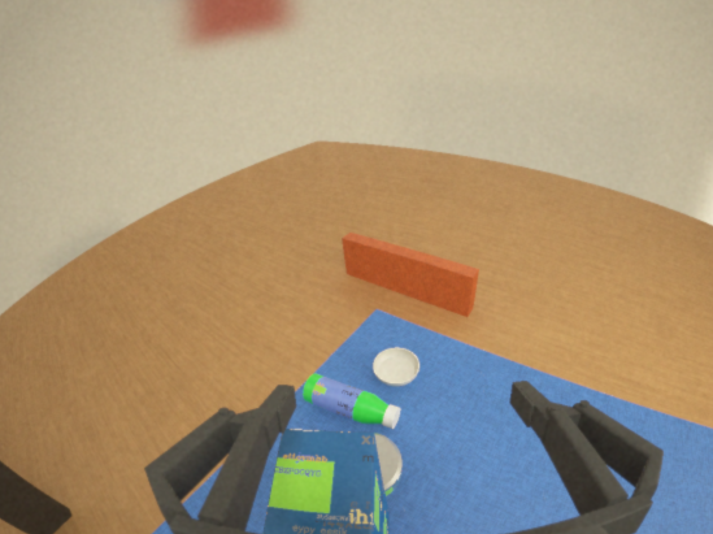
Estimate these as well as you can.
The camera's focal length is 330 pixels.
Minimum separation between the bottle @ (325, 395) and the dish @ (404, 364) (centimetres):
3.2 cm
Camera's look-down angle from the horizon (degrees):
34 degrees
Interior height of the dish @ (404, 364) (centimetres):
1.4 cm
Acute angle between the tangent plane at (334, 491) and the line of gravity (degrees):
90 degrees
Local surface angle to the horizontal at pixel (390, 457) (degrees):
1 degree
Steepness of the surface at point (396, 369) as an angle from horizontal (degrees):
0 degrees
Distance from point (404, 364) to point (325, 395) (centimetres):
14.0 cm
